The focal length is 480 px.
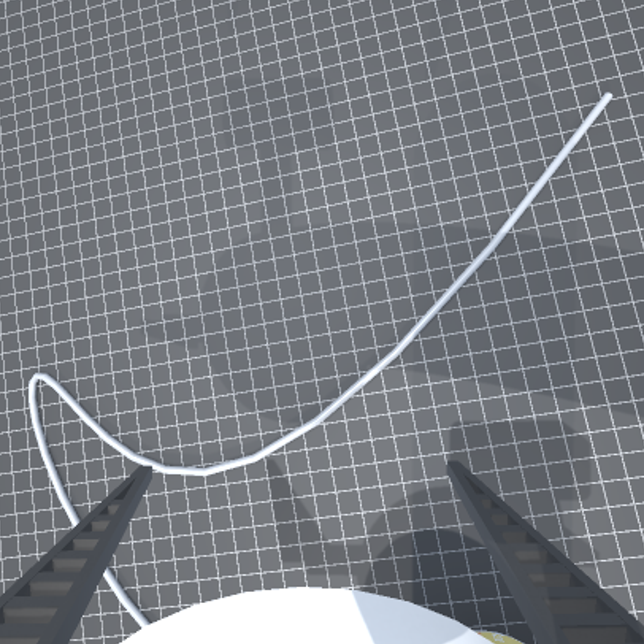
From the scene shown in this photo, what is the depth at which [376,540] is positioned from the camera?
0.24m

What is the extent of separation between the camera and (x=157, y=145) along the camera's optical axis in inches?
10.23

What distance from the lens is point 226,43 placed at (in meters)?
0.26

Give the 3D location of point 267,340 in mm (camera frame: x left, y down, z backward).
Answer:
(29, 9, -248)

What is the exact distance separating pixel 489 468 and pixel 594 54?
0.21 m

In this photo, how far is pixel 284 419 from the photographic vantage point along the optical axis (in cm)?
24.6

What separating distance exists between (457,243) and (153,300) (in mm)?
162

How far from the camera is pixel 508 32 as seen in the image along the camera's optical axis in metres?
0.24

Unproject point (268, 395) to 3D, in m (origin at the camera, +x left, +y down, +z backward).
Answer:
(0.028, 0.037, -0.247)

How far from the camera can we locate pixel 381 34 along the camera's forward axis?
24.7cm

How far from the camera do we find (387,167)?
9.61 inches

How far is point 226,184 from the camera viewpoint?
0.25m

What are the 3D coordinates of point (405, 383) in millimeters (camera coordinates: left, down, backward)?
(-40, 29, -239)

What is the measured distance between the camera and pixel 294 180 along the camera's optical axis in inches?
9.83
